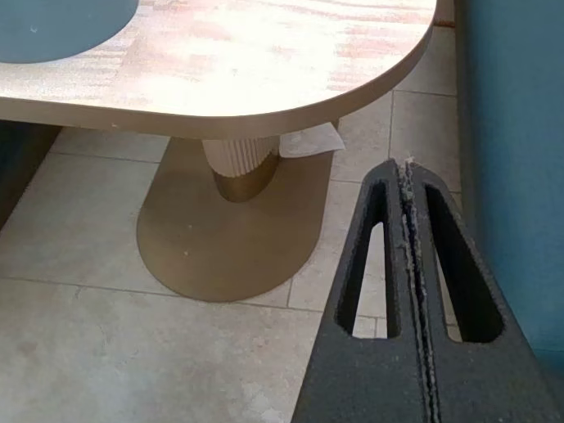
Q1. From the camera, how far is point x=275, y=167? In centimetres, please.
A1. It's 115.0 centimetres away.

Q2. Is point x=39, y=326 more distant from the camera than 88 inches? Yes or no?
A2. no

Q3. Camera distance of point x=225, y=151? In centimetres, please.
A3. About 100.9 centimetres.

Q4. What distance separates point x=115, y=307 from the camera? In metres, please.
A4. About 1.011 metres from the camera.

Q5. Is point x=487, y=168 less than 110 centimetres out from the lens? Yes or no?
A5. yes

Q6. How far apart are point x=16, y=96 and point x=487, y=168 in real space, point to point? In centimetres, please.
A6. Estimated: 52.9 centimetres.

